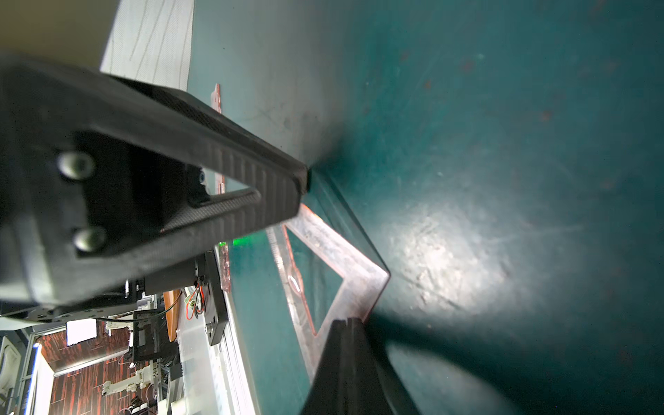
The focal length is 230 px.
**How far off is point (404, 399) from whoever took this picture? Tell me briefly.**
8.3 cm, roughly.

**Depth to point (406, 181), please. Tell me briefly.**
8.1 cm or so.

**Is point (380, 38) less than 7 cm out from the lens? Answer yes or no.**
no

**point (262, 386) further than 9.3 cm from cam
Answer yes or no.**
yes

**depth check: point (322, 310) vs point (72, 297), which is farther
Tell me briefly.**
Probably point (322, 310).

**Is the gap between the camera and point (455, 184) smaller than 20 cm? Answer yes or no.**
yes

